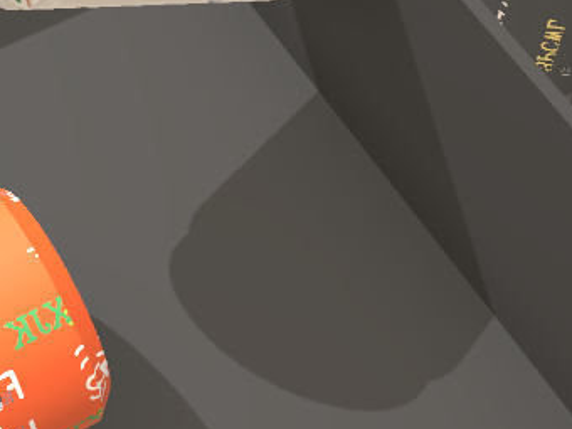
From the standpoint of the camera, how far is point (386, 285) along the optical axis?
20.70 inches

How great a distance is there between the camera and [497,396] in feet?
1.66

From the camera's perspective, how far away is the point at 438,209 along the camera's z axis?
1.713 ft

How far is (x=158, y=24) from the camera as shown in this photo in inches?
22.72

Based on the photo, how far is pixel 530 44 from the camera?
50.6 centimetres
